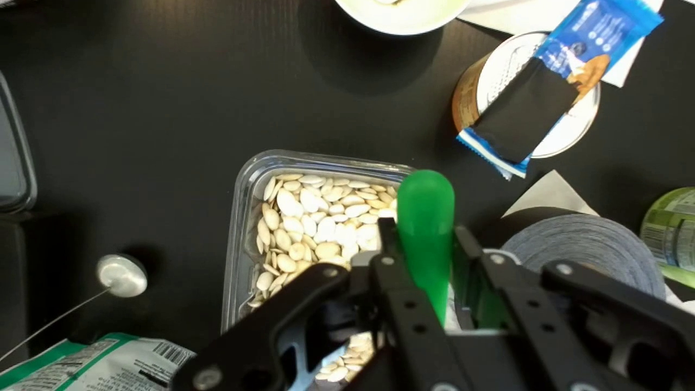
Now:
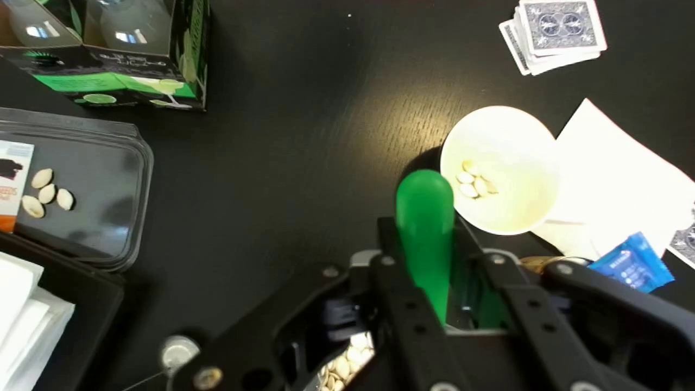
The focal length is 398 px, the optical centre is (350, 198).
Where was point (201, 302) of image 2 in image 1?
[126, 217]
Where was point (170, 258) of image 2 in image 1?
[74, 181]
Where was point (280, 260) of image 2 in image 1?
[192, 149]
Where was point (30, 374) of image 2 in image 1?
out of view
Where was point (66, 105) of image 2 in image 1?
out of view
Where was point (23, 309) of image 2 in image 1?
out of view
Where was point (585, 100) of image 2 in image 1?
out of view
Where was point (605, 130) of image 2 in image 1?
out of view
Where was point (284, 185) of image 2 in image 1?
[164, 62]
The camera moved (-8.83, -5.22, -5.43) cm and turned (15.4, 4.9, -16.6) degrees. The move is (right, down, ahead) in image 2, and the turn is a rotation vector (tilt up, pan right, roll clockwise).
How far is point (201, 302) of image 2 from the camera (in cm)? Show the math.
In image 1: (126, 217)
Lens distortion: small
Corrected for the turn = (126, 217) rotated by (-15.4, -4.9, 16.6) degrees = (60, 253)
Disparity in x = 60 - 201 = -141 px
Pixels from centre = 60 - 350 = -290 px
Depth = (focal length * move right - pixels from centre * move ahead) / disparity = (398 * (-8.83) - (-290) * (-5.43)) / (-141) = (-3514.34 - 1574.7) / (-141) = -5089.04 / (-141) = 36.1 cm
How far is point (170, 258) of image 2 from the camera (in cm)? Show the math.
In image 1: (74, 181)
Lens distortion: small
Corrected for the turn = (74, 181) rotated by (-15.4, -4.9, 16.6) degrees = (23, 201)
Disparity in x = 23 - 170 = -147 px
Pixels from centre = 23 - 350 = -327 px
Depth = (focal length * move right - pixels from centre * move ahead) / disparity = (398 * (-8.83) - (-327) * (-5.43)) / (-147) = (-3514.34 - 1775.61) / (-147) = -5289.95 / (-147) = 36.0 cm
